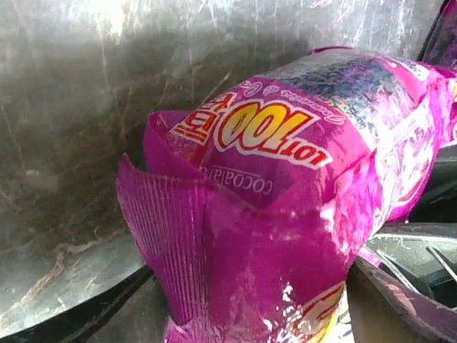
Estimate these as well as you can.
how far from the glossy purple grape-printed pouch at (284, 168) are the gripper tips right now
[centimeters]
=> 6.2
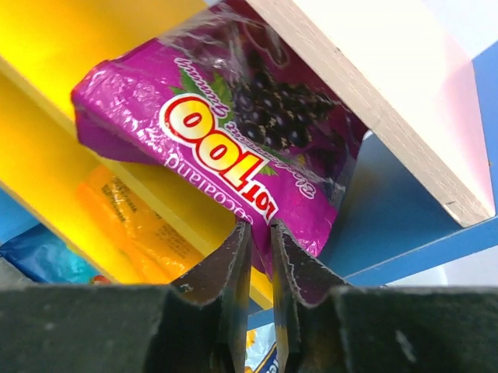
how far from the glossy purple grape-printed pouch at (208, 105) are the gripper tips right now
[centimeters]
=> 5.8
